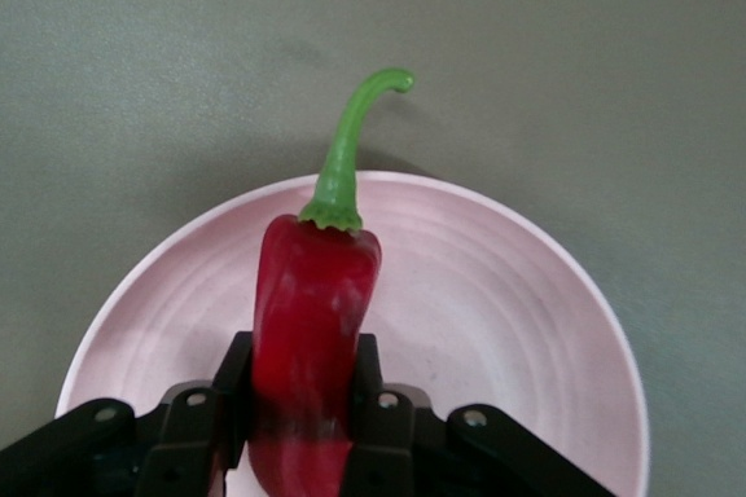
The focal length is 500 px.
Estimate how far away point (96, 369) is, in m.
0.163
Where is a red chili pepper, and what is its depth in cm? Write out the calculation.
Position in the image: (319, 258)
Edge pixels: (259, 270), (372, 289)
Apparent size = sqrt((372 - 259)**2 + (289 - 270)**2) = 115 px
True size ~ 3.1 cm
Depth = focal length * true size / apparent size = 500 * 3.1 / 115 = 13.5 cm
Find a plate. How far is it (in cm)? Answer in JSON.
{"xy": [485, 315], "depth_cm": 18.6}
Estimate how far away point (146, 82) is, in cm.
17.9
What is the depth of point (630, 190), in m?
0.195
